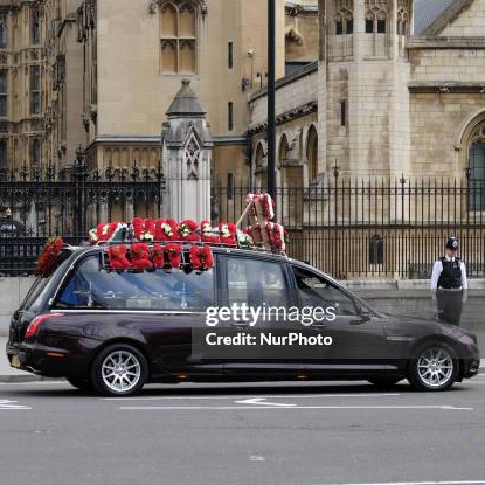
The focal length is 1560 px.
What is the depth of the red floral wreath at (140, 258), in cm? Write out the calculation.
Edges: (140, 242), (140, 270)
Real span ≈ 30.5 cm
Apparent span = 270 − 242 = 28 px
Distance = focal length × real span ÷ apparent span = 1560 × 30.5 ÷ 28 = 1699.3 cm
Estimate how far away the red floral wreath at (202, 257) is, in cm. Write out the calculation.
Edges: (203, 245), (203, 270)
Real span ≈ 28.0 cm
Apparent span = 270 − 245 = 25 px
Distance = focal length × real span ÷ apparent span = 1560 × 28.0 ÷ 25 = 1747.2 cm
